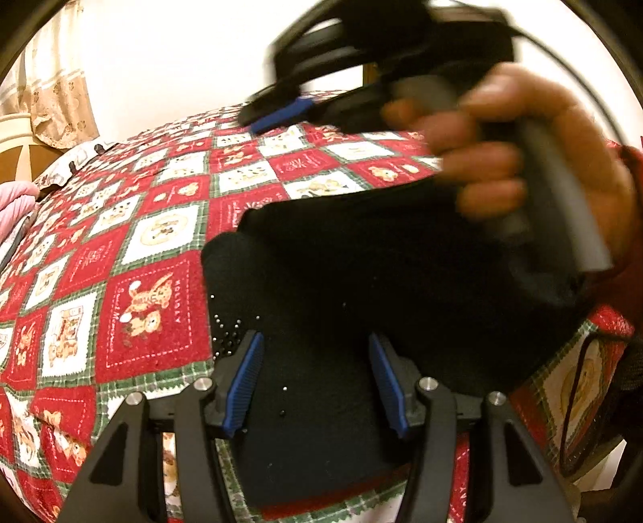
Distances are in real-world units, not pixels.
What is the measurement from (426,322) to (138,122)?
7.317 feet

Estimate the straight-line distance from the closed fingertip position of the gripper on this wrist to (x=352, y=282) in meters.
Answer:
0.036

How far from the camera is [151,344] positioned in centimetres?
11.9

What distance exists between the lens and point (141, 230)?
0.201m

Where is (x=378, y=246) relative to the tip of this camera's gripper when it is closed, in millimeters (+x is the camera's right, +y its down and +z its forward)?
(38, -51, 11)

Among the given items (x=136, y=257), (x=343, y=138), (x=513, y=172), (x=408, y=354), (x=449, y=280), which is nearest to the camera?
(x=513, y=172)

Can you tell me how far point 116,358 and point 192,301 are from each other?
0.219ft

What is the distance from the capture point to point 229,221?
0.207m

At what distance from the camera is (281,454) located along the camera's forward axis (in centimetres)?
7.6

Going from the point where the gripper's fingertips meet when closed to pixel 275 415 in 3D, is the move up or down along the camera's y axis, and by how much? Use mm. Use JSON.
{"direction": "down", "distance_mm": 23}

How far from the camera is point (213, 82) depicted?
138.5cm

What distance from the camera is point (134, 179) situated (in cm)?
32.8

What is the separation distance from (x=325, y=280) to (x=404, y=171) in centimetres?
20.0

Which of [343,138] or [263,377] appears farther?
[343,138]

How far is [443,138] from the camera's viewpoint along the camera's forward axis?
6.8cm

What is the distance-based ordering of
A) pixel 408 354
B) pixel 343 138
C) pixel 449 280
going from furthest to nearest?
pixel 343 138, pixel 449 280, pixel 408 354

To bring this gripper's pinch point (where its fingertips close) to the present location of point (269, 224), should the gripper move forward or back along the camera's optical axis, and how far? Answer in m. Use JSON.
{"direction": "forward", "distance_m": 0.028}

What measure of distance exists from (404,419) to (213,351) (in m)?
0.093

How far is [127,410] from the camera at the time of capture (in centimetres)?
5.2

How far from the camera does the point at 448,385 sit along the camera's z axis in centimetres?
9.5

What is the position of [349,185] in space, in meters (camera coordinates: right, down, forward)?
(0.036, -0.092, 0.243)

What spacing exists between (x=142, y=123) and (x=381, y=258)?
7.138 feet

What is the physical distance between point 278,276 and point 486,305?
12.3 cm

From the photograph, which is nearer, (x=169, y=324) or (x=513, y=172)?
(x=513, y=172)

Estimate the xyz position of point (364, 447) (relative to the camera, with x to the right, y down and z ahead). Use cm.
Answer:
(2.0, 6.9, 7.9)

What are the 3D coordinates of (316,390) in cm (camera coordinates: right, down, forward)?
(0.1, 5.0, 9.7)

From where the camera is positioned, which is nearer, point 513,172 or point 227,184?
point 513,172
